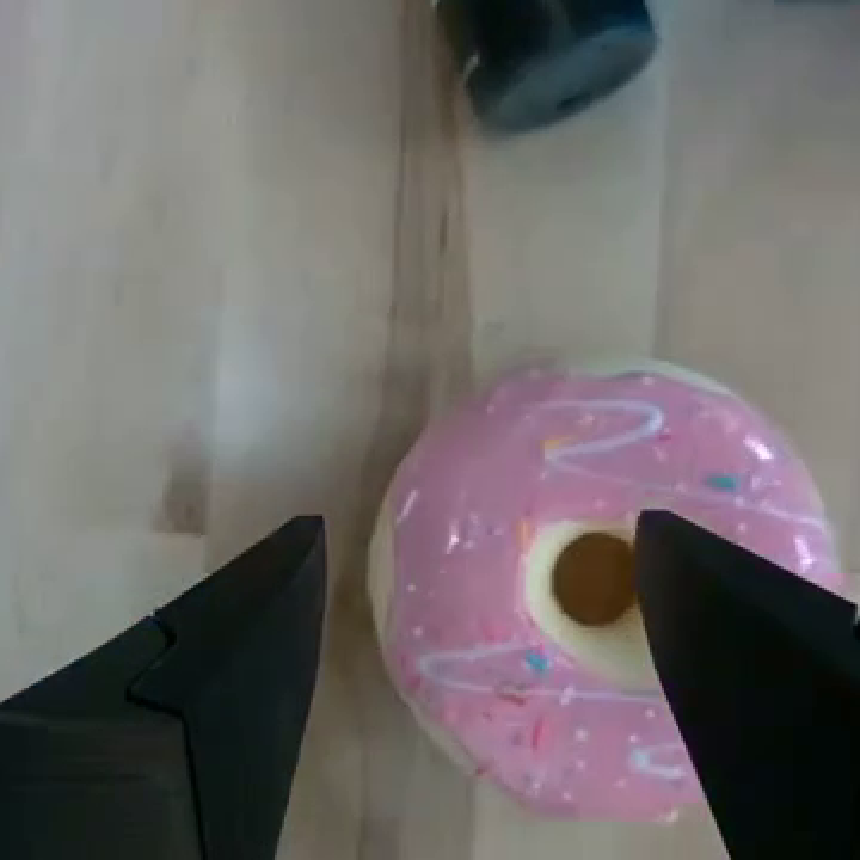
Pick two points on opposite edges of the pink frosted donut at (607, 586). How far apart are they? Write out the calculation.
Physical size ≈ 7.8 cm
Opposite edges: (462, 763), (714, 382)
Size in pixels = sqrt((714 - 462)^2 + (763 - 382)^2) = 457 px
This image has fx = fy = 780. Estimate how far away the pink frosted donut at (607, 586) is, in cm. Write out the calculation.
Depth = focal length * physical size / size in pixels = 780 * 7.8 / 457 = 13.3 cm
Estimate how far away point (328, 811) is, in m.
0.158
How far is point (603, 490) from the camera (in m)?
0.131
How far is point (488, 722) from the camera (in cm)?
13.0
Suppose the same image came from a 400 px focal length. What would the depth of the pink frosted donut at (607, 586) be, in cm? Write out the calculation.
Depth = focal length * physical size / size in pixels = 400 * 7.8 / 457 = 6.8 cm
